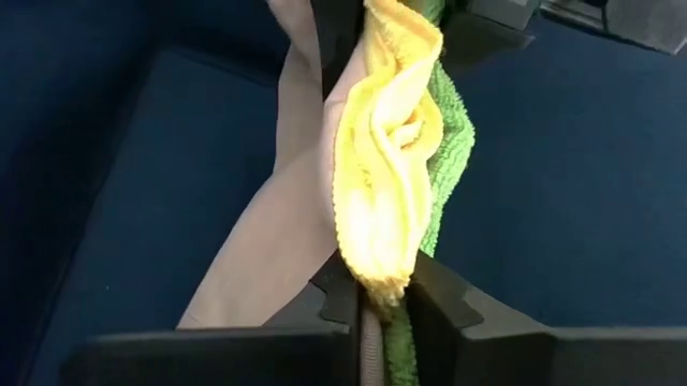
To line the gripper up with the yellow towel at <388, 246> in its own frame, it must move 1.3 centimetres up.
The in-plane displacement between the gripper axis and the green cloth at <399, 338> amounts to 0.2 centimetres to the right and 0.4 centimetres down.
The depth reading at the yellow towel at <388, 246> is 8.6 centimetres.
